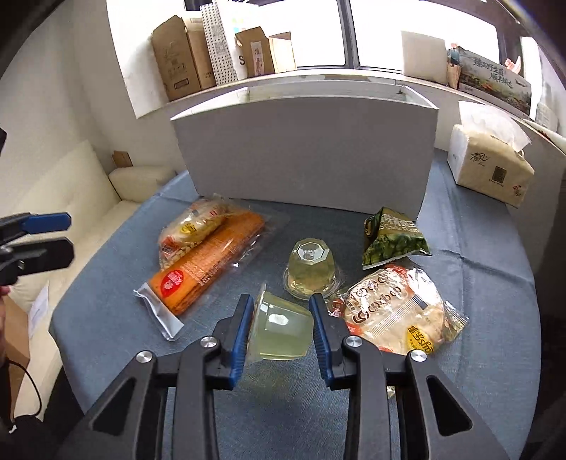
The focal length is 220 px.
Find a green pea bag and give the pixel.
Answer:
(393, 237)

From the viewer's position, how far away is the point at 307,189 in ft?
0.719

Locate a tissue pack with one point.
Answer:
(492,170)

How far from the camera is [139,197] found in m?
0.883

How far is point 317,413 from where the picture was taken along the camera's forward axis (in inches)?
4.01

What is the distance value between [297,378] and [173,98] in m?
1.050

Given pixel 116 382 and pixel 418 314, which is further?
pixel 418 314

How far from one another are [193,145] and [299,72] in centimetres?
65.4

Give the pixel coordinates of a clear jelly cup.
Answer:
(281, 333)

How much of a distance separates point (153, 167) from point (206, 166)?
2.514 feet

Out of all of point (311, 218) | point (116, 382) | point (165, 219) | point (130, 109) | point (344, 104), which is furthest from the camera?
point (130, 109)

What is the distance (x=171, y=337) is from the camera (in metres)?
0.142

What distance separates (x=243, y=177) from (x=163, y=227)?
124 millimetres

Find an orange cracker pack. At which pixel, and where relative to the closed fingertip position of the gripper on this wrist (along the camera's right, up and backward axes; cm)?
[209,265], offset (-6.1, 1.9, -5.0)

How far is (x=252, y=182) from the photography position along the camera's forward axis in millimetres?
239

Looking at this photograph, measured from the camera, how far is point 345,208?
0.719 ft

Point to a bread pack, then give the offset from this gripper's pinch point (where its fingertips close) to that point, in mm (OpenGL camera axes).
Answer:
(393, 315), offset (72, -9, 9)

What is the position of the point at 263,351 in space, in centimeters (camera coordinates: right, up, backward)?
(-0.8, -5.2, -9.7)

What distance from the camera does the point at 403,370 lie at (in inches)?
2.45

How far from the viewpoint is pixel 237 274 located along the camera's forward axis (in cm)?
18.5

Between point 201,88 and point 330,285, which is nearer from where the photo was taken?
point 330,285

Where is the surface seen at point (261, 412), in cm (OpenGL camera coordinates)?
(-1.1, -10.5, -10.7)
